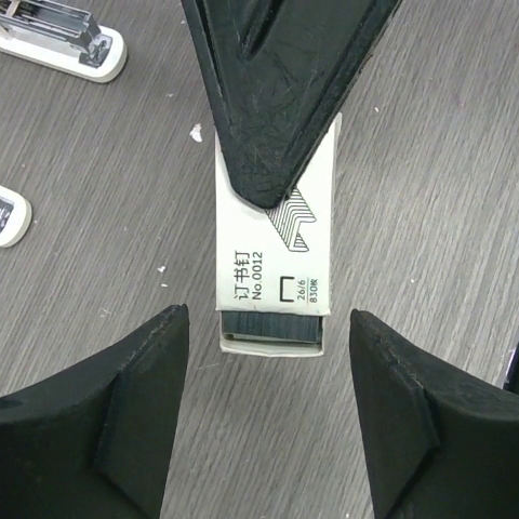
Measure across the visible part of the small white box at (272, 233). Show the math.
Real size ≈ 3.0 cm
Endpoints: (217, 231), (330, 237)
Size in the image = √((330 − 217)² + (237 − 231)²) = 113 px
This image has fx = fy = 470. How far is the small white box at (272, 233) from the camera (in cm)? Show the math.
Depth = focal length × real size / size in the image = 470 × 3.0 / 113 = 12.5 cm
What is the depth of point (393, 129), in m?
0.246
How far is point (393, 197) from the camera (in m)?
0.240
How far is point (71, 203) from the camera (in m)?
0.247
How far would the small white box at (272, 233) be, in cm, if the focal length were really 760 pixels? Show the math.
Depth = focal length × real size / size in the image = 760 × 3.0 / 113 = 20.2 cm
